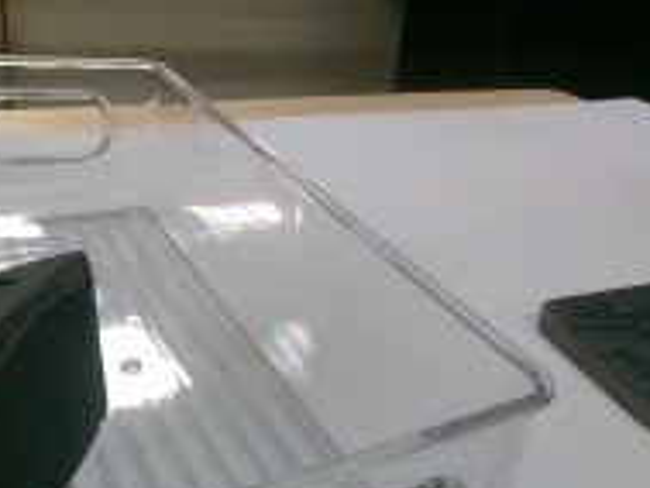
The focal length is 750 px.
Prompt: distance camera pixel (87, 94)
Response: 32.9 centimetres.

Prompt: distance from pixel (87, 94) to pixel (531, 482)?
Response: 23.9 centimetres.

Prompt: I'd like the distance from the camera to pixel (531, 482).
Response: 23.3 centimetres.

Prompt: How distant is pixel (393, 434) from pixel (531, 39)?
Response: 161.9 centimetres.

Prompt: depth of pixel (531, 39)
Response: 167.5 centimetres.

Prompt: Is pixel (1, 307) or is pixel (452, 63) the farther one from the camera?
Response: Pixel (452, 63).

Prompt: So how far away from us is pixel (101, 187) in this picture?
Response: 35.2 centimetres.

